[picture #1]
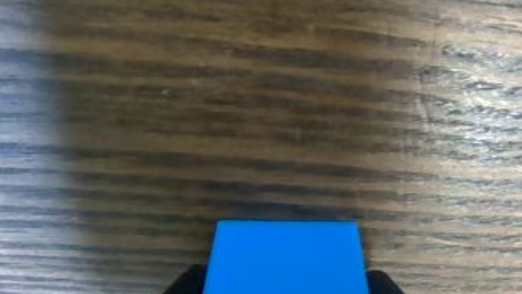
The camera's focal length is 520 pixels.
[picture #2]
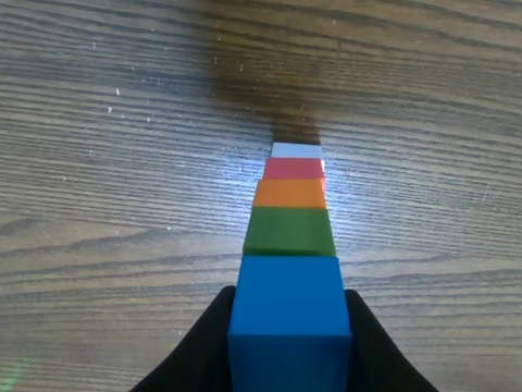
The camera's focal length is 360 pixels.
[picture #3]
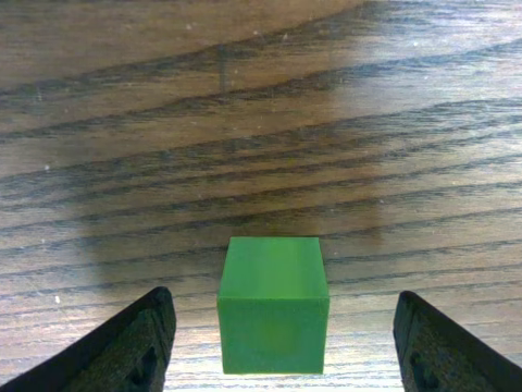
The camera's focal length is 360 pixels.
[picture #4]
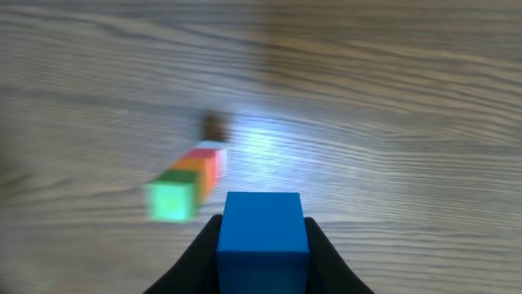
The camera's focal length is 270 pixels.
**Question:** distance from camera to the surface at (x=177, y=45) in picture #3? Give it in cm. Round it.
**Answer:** It's 8 cm away.

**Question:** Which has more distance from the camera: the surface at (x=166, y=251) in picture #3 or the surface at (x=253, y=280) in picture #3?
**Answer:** The surface at (x=166, y=251) in picture #3 sits farther back.

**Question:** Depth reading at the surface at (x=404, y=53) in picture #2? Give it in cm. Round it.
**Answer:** Estimated at 17 cm.

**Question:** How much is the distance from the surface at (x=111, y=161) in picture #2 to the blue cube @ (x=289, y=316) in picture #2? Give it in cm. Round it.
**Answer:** My estimate is 16 cm.

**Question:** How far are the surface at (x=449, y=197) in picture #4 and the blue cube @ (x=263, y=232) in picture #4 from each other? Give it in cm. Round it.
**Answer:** That's roughly 25 cm.

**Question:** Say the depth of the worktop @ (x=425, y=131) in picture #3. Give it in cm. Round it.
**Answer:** The worktop @ (x=425, y=131) in picture #3 sits about 9 cm away.

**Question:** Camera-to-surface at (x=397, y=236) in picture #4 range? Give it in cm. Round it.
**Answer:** It's 27 cm away.

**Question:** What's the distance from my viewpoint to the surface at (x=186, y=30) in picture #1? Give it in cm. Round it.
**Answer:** Around 8 cm.

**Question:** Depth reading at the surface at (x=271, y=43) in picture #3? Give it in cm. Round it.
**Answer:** It's 8 cm away.

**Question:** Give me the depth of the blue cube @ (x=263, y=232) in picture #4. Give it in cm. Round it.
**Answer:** It's about 8 cm away.

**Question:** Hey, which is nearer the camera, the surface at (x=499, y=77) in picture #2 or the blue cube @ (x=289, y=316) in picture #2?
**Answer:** It looks like the blue cube @ (x=289, y=316) in picture #2 is nearer.

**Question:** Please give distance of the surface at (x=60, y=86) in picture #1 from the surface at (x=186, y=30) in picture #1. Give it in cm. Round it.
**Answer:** ~2 cm

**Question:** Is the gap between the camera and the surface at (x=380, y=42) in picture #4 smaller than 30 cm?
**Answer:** Yes

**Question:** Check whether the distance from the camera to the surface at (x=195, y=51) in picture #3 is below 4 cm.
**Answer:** No

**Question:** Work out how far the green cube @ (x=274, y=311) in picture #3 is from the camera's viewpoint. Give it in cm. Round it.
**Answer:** About 8 cm from the camera.

